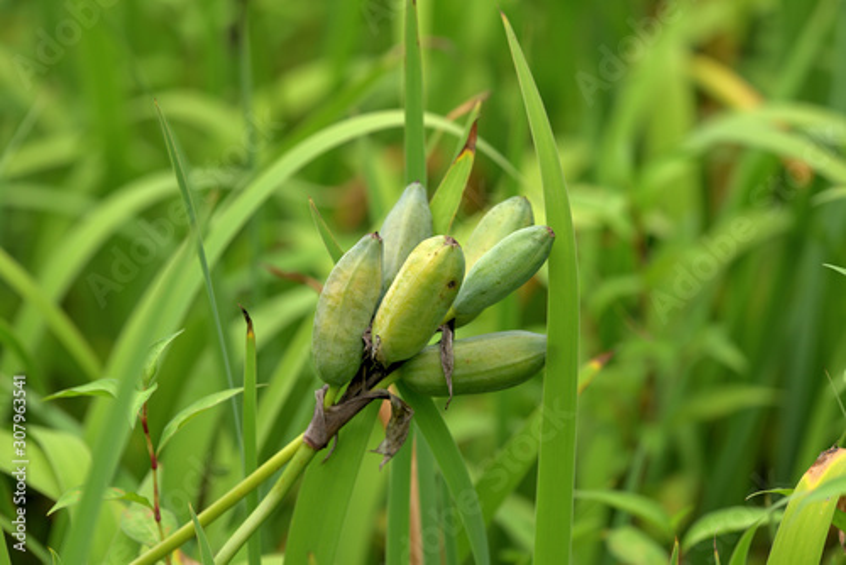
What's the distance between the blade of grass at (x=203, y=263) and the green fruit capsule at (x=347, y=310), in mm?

74

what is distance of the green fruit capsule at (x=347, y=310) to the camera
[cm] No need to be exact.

42

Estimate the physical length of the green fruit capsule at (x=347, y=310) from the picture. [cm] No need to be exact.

5

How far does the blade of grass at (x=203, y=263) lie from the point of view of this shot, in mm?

468

